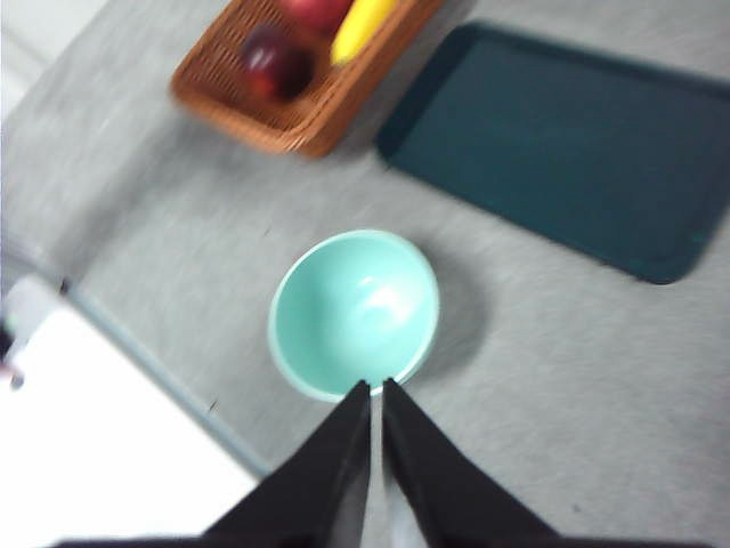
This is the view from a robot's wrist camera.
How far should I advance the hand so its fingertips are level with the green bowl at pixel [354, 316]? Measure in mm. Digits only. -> 256
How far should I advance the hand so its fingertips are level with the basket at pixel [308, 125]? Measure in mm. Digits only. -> 328
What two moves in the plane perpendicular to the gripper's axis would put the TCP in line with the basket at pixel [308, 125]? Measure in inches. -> left 2.1 / up 1.3
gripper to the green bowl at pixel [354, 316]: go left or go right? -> left
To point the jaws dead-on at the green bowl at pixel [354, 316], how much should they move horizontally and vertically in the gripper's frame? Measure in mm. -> left 16 / down 105
